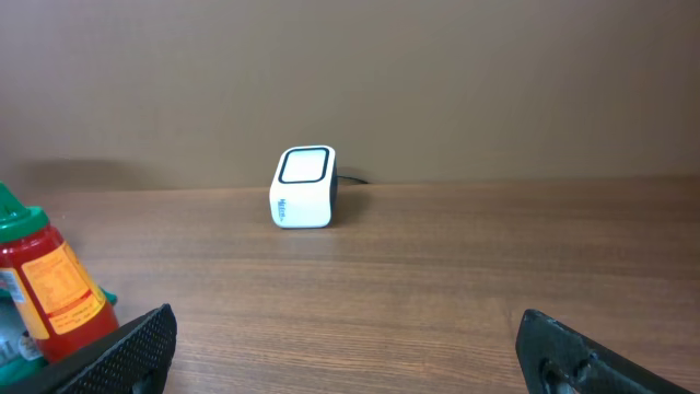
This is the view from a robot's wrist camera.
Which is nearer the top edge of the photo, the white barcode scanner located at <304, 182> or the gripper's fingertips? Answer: the white barcode scanner located at <304, 182>
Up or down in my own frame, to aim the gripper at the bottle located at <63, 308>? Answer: down
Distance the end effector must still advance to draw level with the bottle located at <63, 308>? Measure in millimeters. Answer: about 160 millimeters
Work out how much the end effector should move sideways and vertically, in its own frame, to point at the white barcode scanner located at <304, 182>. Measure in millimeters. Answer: left: 64 millimeters / down: 125 millimeters
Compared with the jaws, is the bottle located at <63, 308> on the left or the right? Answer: left
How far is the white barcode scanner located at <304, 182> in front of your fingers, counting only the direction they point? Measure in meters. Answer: about 0.405 meters
